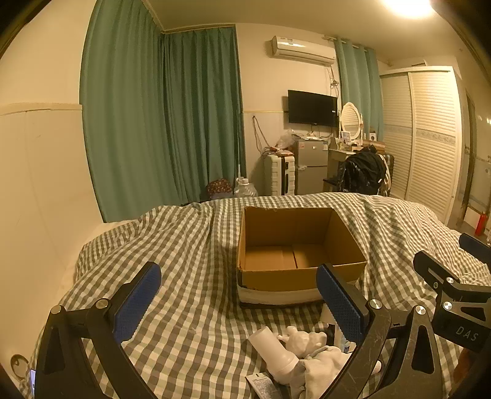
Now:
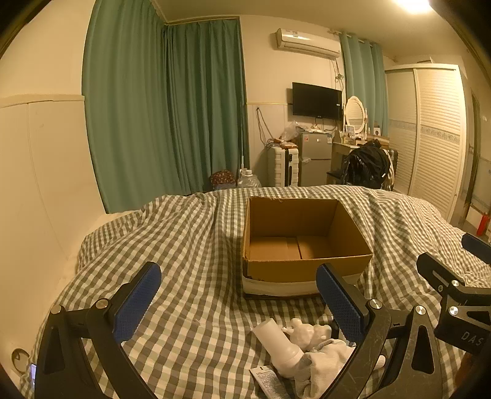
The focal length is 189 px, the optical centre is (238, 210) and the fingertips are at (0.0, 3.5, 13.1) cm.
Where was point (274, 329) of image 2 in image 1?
[270, 337]
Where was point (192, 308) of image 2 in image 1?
[189, 317]
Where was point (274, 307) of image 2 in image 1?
[270, 316]
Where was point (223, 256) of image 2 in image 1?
[219, 265]
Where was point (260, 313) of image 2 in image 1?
[256, 322]
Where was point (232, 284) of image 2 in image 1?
[227, 293]
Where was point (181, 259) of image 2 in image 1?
[177, 269]
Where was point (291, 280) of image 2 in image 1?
[285, 289]
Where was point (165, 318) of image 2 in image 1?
[161, 326]
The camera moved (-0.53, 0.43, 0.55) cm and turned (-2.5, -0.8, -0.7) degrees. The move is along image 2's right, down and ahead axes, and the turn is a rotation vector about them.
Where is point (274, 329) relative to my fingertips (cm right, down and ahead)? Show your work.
Match in image 1: (270, 337)
Lens distortion: too large to triangulate
Depth by eye ≈ 20.9 cm
Right of the camera ≈ 4.8 cm
Down from the camera ≈ 15.7 cm
From the fingertips = (right, down, depth) − fingertips = (4.8, 15.7, 20.9) − (0.0, 3.5, 13.1) = (4.8, 12.2, 7.8) cm
Between the fingers? no
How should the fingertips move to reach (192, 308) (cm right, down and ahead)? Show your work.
Match in image 1: (189, 317)
Lens distortion: too large to triangulate
Depth by eye ≈ 24.0 cm
Right of the camera ≈ -6.5 cm
Down from the camera ≈ 14.2 cm
From the fingertips = (right, down, depth) − fingertips = (-6.5, 14.2, 24.0) − (0.0, 3.5, 13.1) = (-6.5, 10.7, 10.9) cm
Between the fingers? no
